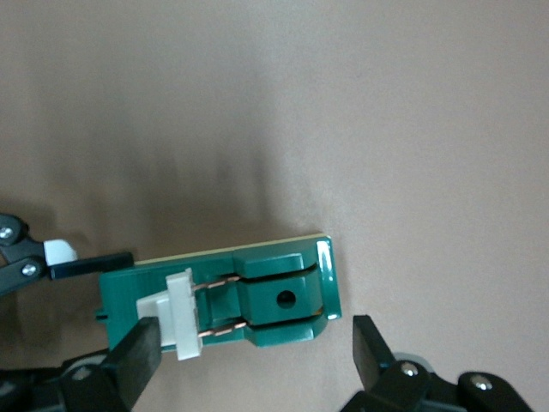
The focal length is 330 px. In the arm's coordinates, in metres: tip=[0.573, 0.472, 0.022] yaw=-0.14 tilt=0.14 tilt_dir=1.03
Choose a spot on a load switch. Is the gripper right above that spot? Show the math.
Load switch: at (244, 299)
Going straight down, the gripper lands at: (254, 328)
Gap right in the picture: about -0.004 m
Gap up in the picture: about 0.017 m
Picture right, in the arm's axes = (cos(yaw), sin(yaw)) = (cos(-0.14), sin(-0.14)) = (0.990, -0.140)
Picture up, in the arm's axes = (-sin(yaw), cos(yaw)) = (0.140, 0.990)
Move = gap right * picture right + gap up * picture up = -0.004 * (0.990, -0.140) + 0.017 * (0.140, 0.990) = (-0.002, 0.017) m
New position = tip + move = (0.573, 0.472) + (-0.002, 0.017) = (0.571, 0.489) m
Length of the move = sqrt((-0.002)^2 + 0.017^2) = 0.017 m
Lined up (within 0.02 m)? 0.017 < 0.02, so yes
